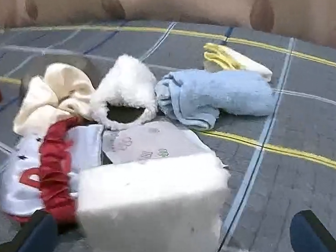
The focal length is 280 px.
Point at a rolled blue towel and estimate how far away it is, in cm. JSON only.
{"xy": [216, 96], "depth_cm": 24.9}
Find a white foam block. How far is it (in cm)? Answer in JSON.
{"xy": [153, 214], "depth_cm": 11.6}
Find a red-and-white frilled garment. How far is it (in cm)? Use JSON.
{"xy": [49, 173], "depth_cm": 17.1}
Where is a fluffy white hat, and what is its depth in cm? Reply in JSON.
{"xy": [128, 92], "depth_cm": 25.5}
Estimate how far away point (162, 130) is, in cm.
23.8
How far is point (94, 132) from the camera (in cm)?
22.4
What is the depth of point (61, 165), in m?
0.200
